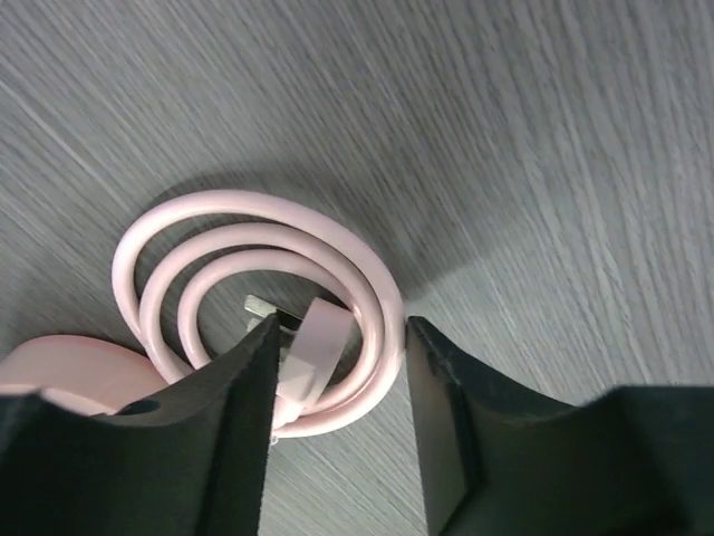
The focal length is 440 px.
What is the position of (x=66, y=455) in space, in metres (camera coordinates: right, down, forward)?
(-0.026, 0.017, 0.039)

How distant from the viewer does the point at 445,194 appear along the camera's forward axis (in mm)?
136

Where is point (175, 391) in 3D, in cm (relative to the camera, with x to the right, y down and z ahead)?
(-3.5, 2.3, 8.4)

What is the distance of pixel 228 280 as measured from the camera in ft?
0.532

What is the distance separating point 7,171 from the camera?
147 millimetres

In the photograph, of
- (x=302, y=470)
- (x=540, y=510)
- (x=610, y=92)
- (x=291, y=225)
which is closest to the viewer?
(x=540, y=510)

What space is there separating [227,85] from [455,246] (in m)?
0.086

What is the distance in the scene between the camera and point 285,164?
0.445ft

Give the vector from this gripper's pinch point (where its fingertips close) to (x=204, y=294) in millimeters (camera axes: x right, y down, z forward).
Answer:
(-55, -9, 16)

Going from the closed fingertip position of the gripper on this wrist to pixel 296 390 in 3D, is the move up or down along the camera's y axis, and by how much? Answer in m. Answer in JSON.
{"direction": "down", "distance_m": 0.023}

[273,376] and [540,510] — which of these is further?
[273,376]

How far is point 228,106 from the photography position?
0.128 m

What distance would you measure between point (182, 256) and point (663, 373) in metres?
0.185

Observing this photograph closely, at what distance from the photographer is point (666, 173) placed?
0.412ft

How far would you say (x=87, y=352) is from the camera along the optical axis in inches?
7.04

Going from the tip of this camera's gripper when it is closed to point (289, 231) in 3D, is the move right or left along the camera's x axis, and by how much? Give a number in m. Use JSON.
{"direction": "left", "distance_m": 0.019}

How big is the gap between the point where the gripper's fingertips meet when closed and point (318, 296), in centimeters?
1.8

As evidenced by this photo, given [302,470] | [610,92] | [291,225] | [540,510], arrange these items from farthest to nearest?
[302,470] → [291,225] → [610,92] → [540,510]

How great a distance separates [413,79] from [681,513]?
0.365 ft

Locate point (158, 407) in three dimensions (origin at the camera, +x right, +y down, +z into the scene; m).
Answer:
(-0.034, 0.023, 0.074)

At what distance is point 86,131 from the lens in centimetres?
13.6

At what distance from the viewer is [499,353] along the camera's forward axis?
6.66 inches

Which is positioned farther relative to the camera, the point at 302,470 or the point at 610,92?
the point at 302,470

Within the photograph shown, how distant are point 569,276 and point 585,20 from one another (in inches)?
3.03

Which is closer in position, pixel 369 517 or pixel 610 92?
pixel 610 92

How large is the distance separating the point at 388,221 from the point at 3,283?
0.518ft
